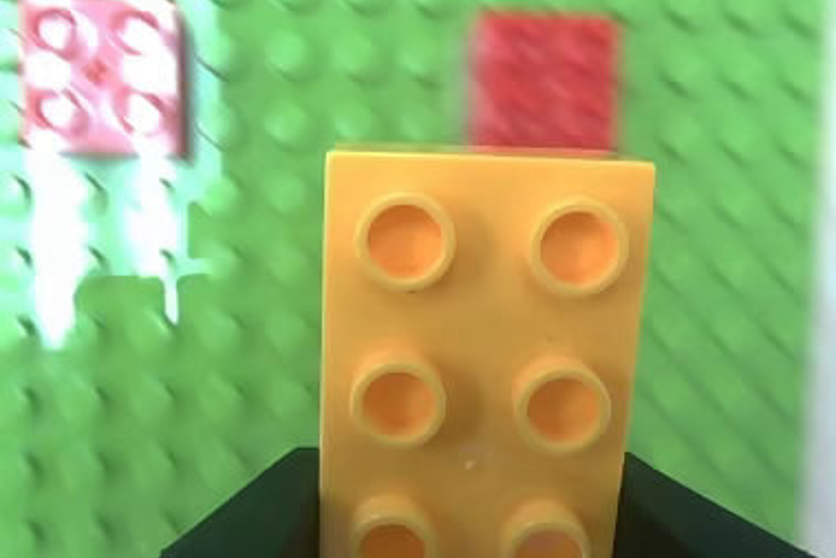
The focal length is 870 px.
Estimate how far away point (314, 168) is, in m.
0.206
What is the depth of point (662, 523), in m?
0.082
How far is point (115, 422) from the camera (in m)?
0.209
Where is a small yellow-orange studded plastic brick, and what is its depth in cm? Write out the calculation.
Pixel: (486, 274)
Endpoints: (321, 432), (623, 442)
Span in the image = √((623 - 321)² + (442 - 432)²) = 302 px
Real span ≈ 3.2 cm
Depth = focal length × real span / span in the image = 870 × 3.2 / 302 = 9.2 cm
